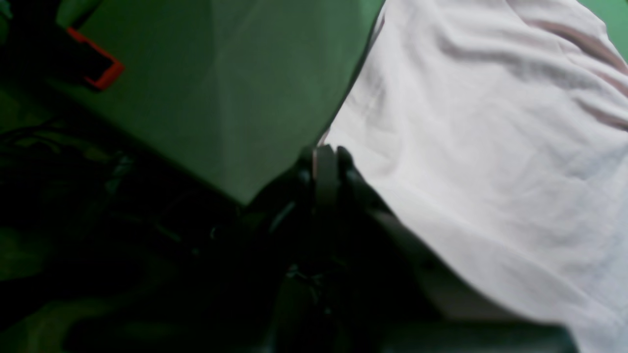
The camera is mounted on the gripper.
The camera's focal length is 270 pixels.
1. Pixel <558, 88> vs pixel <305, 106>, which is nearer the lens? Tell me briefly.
I'd say pixel <305, 106>.
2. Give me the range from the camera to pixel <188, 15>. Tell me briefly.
Somewhere near 24.0 cm.
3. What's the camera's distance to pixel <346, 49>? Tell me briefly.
Close to 26.6 cm.
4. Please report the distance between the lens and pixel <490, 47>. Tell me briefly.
Somewhere near 29.4 cm.
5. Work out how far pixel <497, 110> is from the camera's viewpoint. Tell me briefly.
Close to 29.0 cm.
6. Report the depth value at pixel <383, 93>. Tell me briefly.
It's roughly 26.8 cm from the lens.
